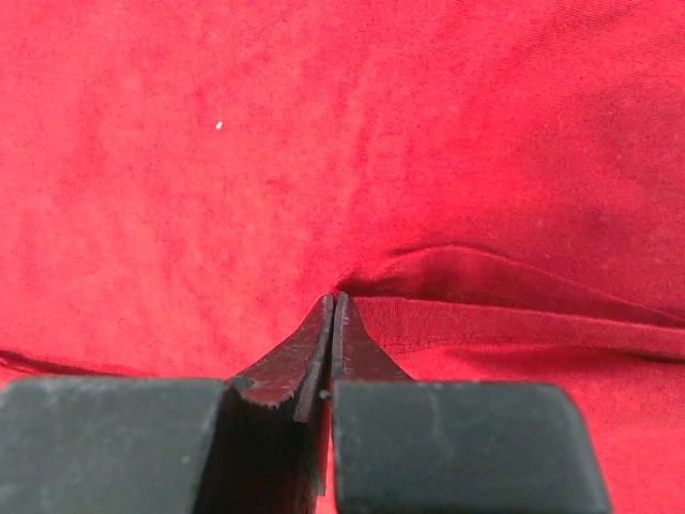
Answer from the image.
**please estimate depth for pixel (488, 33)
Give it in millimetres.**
Somewhere near 151 mm.

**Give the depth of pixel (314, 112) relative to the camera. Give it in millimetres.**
Around 169 mm.

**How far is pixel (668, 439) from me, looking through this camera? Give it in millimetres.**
The camera is 186 mm from pixel (668, 439).

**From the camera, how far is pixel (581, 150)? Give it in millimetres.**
Approximately 158 mm.

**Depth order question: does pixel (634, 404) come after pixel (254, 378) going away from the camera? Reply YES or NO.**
YES

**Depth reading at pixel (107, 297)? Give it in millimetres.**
Approximately 211 mm.

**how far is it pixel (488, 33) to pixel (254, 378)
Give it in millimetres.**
Approximately 143 mm.

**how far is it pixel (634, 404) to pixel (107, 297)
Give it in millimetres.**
About 253 mm.

